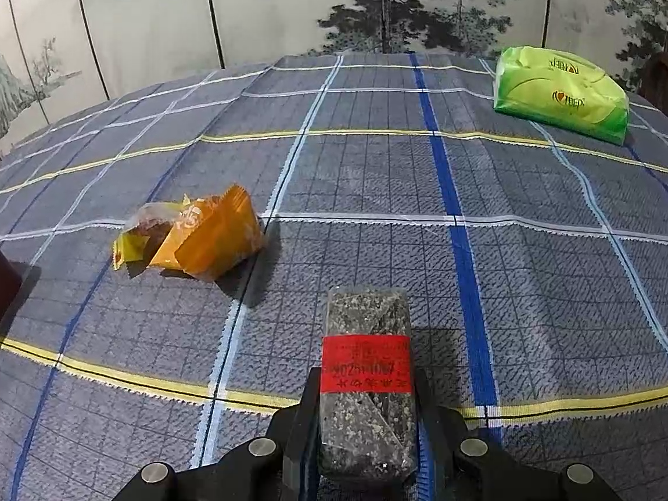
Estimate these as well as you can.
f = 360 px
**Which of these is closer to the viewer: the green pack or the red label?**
the red label

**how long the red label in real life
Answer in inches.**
1 inch

